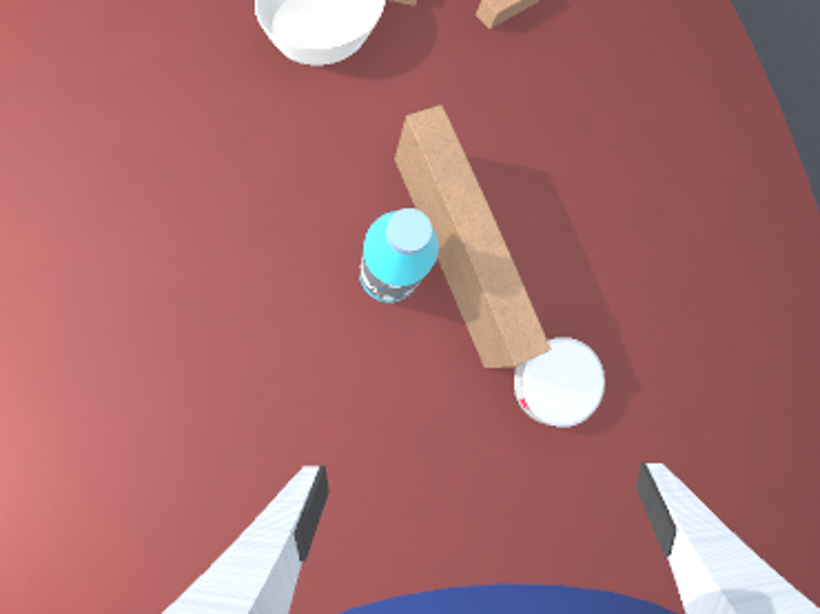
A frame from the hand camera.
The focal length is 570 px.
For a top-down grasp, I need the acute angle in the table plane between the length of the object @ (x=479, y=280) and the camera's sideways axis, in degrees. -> About 67°.
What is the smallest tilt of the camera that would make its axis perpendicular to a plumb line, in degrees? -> About 80°.
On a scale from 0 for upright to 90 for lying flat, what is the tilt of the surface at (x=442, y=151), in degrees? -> About 90°.
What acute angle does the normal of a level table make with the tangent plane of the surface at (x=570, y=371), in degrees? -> About 90°.
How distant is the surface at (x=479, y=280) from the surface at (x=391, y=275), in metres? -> About 0.07 m.
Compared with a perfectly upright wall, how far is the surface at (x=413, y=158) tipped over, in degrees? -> About 1°.
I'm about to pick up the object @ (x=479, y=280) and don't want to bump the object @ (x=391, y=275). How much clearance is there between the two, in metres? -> About 0.02 m.
